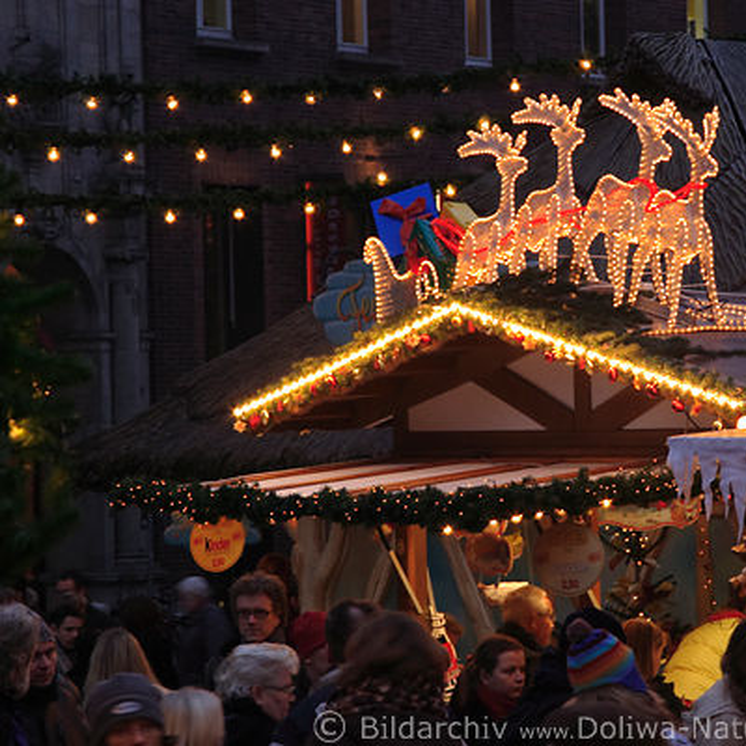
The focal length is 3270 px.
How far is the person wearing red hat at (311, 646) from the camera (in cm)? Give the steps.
Opposite edges: (305, 611), (308, 690)
True size ≈ 38.0 cm
Size in pixels = sqrt((308 - 305)^2 + (690 - 611)^2) = 79 px
Distance = focal length * true size / size in pixels = 3270 * 38.0 / 79 = 1572.9 cm
